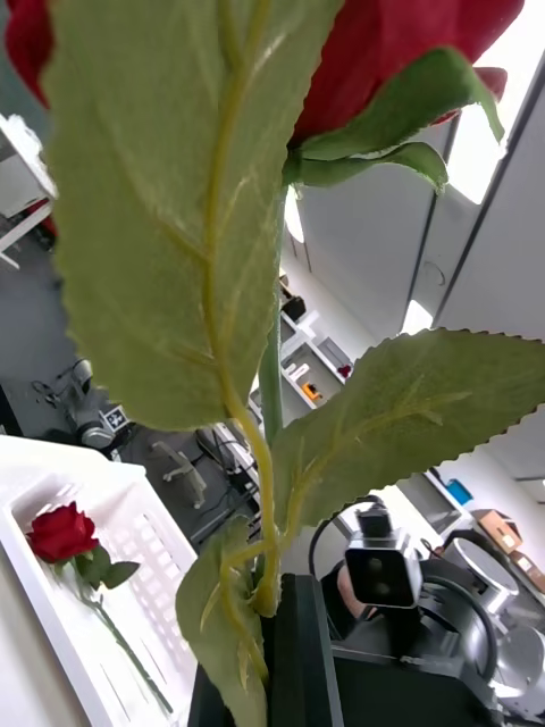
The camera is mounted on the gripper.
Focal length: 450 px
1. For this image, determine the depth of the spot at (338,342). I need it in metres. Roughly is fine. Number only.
6.0
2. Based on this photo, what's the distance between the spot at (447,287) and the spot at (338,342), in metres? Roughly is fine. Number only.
2.4
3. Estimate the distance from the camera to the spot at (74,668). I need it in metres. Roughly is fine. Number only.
0.5
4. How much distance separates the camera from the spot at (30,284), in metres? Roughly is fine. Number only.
4.3
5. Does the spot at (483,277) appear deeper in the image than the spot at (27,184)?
nope
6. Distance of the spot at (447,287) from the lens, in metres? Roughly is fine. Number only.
3.7
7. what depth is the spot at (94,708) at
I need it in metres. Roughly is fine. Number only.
0.5
